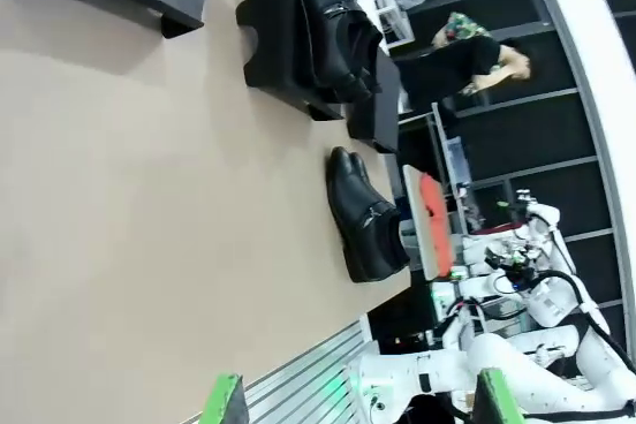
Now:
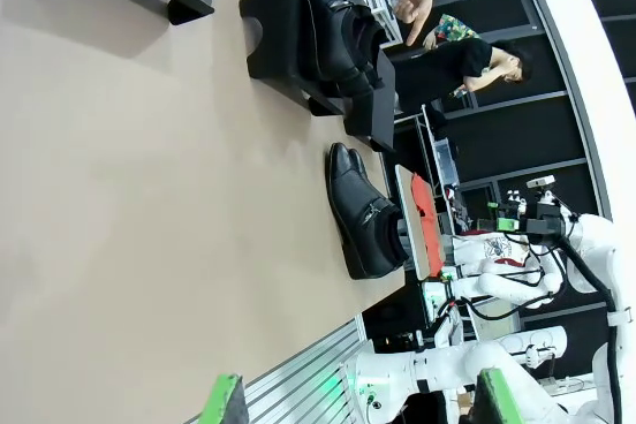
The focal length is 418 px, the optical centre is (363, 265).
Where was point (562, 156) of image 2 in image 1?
[574, 153]
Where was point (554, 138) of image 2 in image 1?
[565, 136]
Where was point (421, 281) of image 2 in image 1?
[429, 281]
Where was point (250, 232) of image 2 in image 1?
[246, 239]
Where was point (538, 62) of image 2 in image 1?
[548, 60]
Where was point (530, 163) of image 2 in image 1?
[542, 160]
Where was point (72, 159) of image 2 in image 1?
[67, 177]
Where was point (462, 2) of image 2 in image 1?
[472, 0]
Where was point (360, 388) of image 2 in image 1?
[363, 390]
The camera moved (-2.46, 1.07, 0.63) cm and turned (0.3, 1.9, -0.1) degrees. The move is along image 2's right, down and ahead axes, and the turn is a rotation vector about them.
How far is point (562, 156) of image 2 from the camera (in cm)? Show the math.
In image 1: (574, 153)
Lens distortion: too large to triangulate
Depth ~ 444.2 cm
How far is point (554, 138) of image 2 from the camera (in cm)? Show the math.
In image 1: (565, 136)
Lens distortion: too large to triangulate
Depth ~ 444.9 cm
